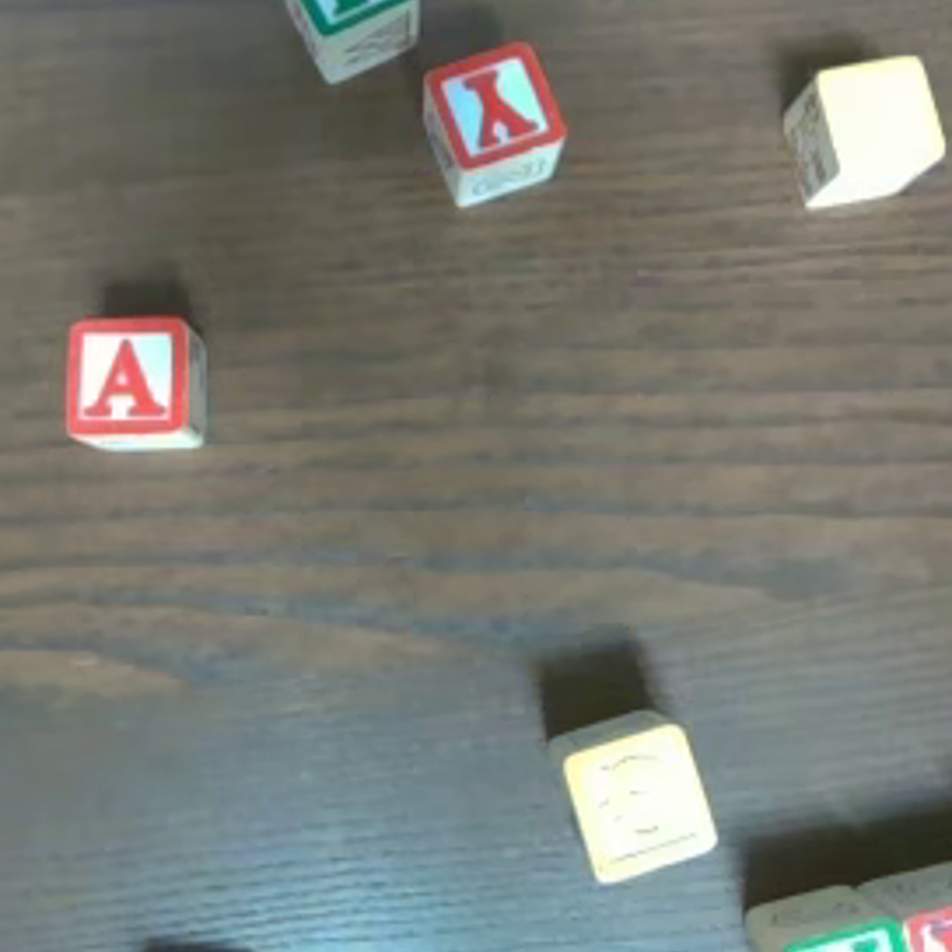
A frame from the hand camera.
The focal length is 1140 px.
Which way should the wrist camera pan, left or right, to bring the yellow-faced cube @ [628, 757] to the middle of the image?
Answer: right
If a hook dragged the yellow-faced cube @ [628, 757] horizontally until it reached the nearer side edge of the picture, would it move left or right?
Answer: right
